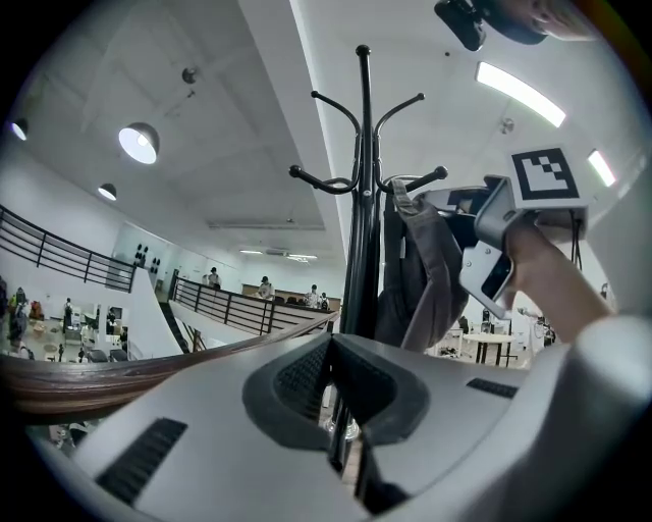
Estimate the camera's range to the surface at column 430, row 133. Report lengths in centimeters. 160.6 cm
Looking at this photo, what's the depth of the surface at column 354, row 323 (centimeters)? 19.3 cm
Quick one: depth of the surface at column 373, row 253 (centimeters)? 21.7 cm
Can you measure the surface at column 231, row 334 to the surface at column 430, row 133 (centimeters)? 567.6 cm
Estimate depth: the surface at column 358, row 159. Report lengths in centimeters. 26.3 cm
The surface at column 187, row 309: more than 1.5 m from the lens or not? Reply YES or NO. YES
